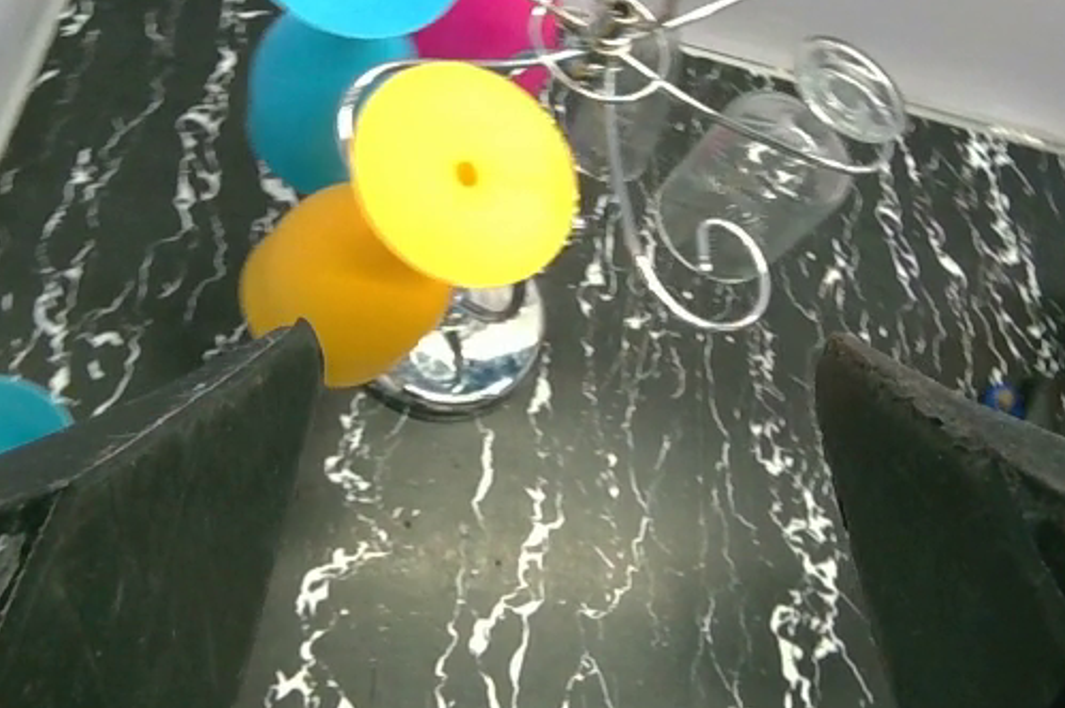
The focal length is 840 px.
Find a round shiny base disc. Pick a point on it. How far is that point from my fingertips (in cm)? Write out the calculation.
Where the fingertips would meet: at (563, 340), depth ~ 14.9 cm
Round shiny base disc: at (468, 365), depth ~ 56.9 cm
Ahead = object depth - fingertip depth = 56.9 - 14.9 = 42.0 cm
Right of the fingertips ~ -7.0 cm
Down from the fingertips ~ 7.1 cm
Straight-line distance = sqrt(ahead**2 + right**2 + down**2) = sqrt(42.0**2 + (-7.0)**2 + 7.1**2) = 43.2 cm
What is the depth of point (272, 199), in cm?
59.8
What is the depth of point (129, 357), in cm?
52.1
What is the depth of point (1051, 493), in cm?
7.5
